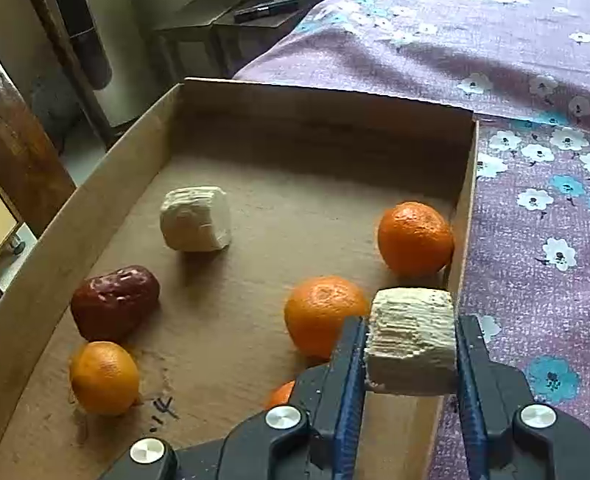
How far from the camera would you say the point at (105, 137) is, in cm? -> 80.7 cm
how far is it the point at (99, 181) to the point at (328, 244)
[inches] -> 5.6 in
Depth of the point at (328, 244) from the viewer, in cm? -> 23.5 cm
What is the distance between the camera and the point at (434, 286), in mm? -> 204 mm
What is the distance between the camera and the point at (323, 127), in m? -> 0.282 m
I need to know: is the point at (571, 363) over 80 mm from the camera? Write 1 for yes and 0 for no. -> 1
